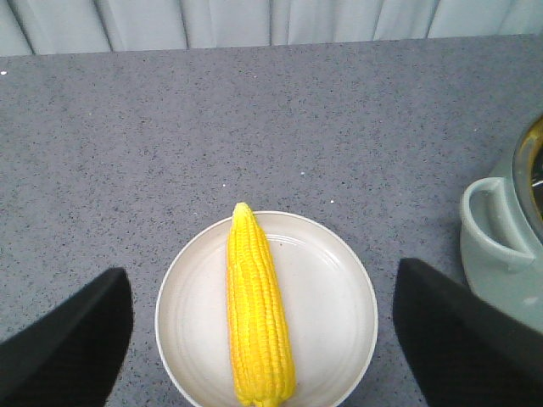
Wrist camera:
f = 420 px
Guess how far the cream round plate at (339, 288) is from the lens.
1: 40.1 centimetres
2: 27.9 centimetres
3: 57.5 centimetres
1
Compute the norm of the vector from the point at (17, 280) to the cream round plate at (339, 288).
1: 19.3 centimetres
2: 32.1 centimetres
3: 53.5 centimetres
2
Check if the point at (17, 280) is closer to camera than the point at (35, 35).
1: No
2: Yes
2
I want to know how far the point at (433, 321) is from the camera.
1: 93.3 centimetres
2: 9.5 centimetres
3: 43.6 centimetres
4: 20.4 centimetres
2
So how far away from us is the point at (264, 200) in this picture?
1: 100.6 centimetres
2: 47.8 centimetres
2
